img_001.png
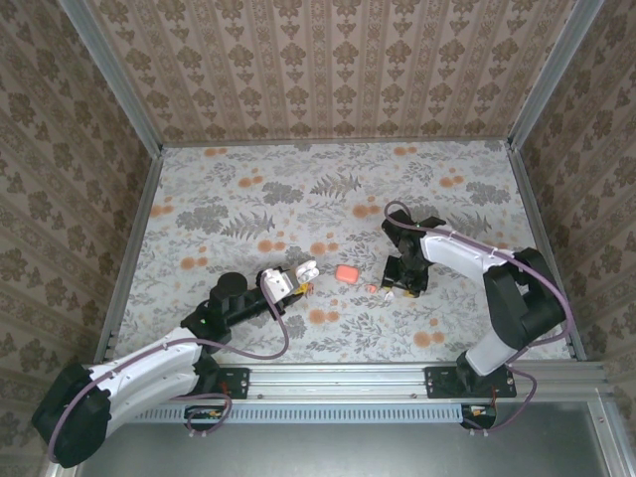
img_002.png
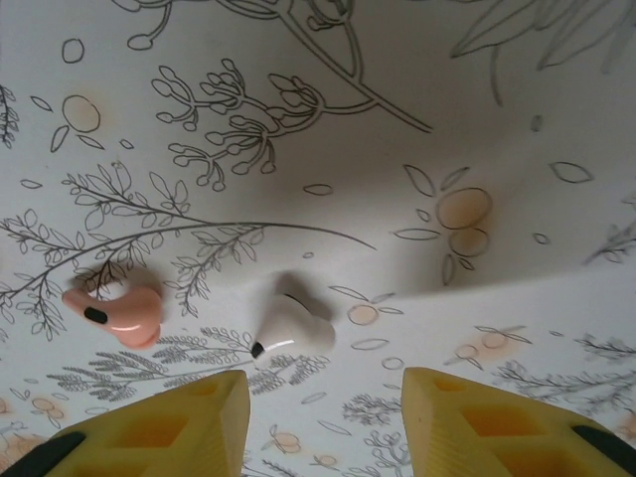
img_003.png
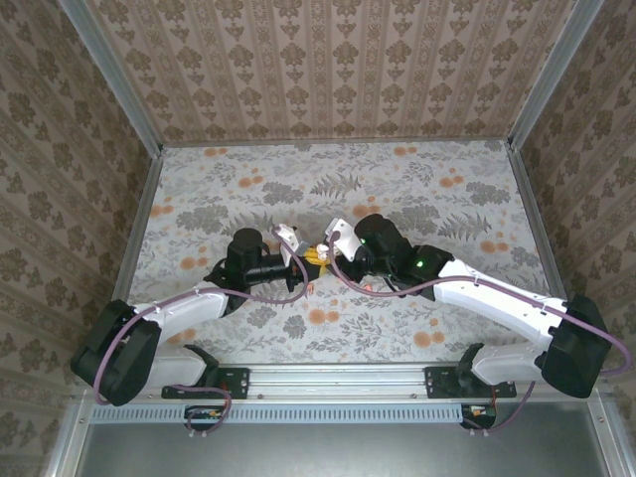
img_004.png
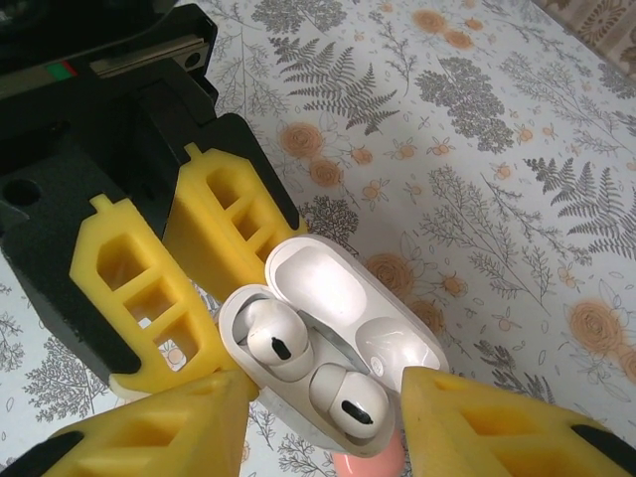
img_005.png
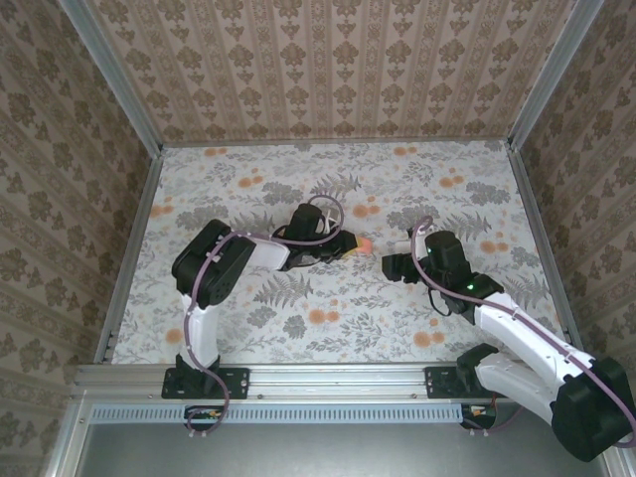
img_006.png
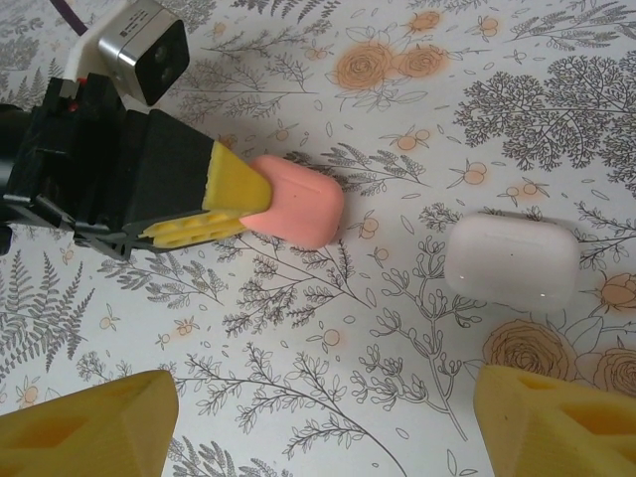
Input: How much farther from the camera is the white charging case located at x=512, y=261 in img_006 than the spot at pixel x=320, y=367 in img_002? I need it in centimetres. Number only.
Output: 5.4
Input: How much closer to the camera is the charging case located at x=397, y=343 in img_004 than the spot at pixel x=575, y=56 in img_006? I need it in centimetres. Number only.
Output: 13.1
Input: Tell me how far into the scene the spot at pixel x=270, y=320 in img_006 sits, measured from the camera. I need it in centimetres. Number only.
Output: 22.9
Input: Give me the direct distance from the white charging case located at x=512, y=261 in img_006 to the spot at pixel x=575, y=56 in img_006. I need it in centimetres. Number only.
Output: 15.0
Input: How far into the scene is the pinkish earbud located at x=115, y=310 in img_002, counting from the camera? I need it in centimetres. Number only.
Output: 10.8
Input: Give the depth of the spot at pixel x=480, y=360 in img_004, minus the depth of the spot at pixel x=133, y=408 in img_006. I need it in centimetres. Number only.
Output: 21.2
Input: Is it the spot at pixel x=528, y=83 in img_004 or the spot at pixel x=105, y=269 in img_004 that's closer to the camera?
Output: spot at pixel x=105, y=269 in img_004
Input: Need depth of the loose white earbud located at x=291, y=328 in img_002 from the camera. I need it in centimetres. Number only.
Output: 10.5
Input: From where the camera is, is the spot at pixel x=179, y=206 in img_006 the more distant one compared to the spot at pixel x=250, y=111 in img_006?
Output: No.
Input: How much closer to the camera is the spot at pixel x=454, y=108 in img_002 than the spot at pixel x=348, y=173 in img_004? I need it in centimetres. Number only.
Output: 26.3
